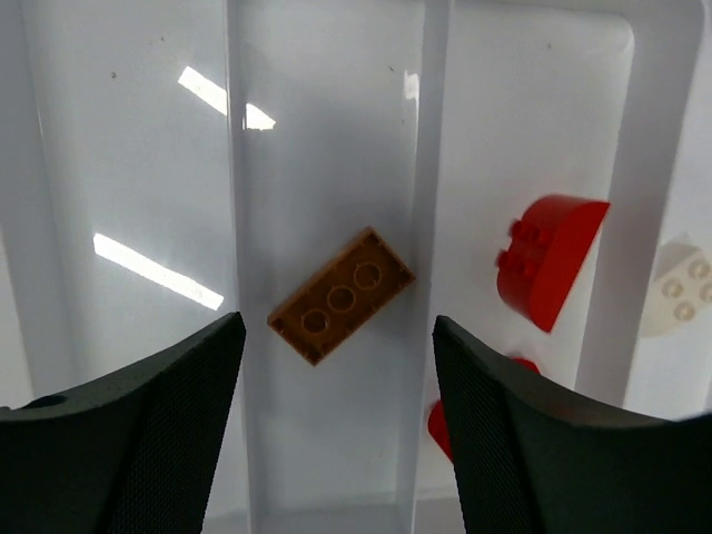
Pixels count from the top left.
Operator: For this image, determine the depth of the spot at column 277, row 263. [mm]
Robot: 201 mm
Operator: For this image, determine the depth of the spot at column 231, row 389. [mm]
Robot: 137 mm
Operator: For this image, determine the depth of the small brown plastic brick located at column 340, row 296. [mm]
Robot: 195 mm
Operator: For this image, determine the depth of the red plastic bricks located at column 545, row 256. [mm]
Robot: 186 mm
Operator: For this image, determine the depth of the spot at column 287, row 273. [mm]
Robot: 203 mm
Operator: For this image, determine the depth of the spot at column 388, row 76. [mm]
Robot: 186 mm
